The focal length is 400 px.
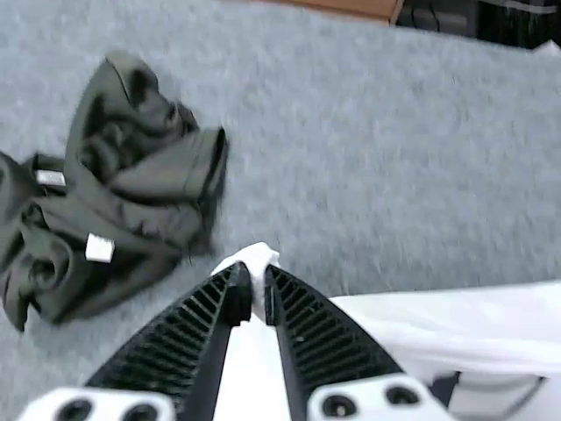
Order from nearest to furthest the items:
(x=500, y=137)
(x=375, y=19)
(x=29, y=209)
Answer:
(x=29, y=209) < (x=500, y=137) < (x=375, y=19)

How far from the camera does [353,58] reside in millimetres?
363

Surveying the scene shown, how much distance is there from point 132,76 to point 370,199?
0.663ft

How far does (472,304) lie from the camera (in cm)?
26.0

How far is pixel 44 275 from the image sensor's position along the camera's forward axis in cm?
23.8

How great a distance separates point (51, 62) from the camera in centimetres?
37.2

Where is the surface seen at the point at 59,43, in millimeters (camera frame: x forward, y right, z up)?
(381, -201, 154)

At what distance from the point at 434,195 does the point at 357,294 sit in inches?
3.81

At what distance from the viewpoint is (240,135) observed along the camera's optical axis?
33.6 cm

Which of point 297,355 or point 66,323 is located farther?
point 66,323

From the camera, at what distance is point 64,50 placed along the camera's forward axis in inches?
14.86

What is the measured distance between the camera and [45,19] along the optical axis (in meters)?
0.394

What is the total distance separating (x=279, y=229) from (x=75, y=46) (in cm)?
26.6

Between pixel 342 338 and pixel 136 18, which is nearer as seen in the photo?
pixel 342 338

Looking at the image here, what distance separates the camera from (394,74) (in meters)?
0.355

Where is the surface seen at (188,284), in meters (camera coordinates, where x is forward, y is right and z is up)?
(0.283, -0.058, -0.056)

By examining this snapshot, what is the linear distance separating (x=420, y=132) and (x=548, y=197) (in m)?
0.104

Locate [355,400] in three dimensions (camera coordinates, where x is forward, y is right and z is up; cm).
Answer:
(7.2, 1.5, -3.5)

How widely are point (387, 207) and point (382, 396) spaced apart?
23.7cm

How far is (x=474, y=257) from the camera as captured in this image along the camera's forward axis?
11.02 inches

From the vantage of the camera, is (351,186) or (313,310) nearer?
(313,310)

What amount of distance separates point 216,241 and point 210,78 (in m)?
0.154

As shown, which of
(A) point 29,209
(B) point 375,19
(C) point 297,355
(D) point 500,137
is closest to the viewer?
(C) point 297,355
